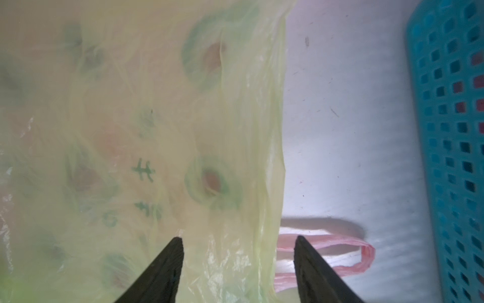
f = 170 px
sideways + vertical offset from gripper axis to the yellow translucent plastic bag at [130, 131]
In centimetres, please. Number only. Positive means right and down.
[-9.6, -3.4]
